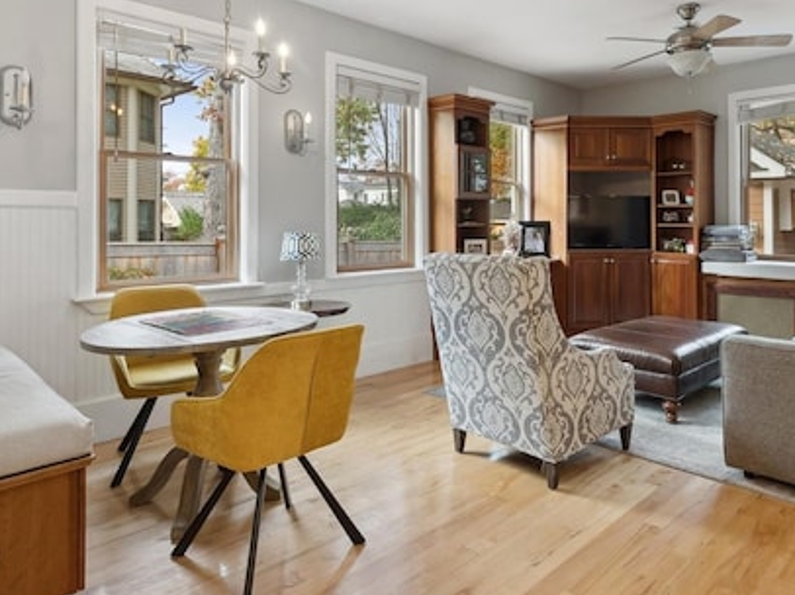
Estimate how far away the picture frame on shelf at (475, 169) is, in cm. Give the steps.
Edge pixels: (475, 151), (476, 193)
True size: about 35.8 cm
Size in pixels = sqrt((476 - 475)^2 + (193 - 151)^2) = 42 px
Focal length: about 630 px
Distance = focal length * true size / size in pixels = 630 * 35.8 / 42 = 537.0 cm
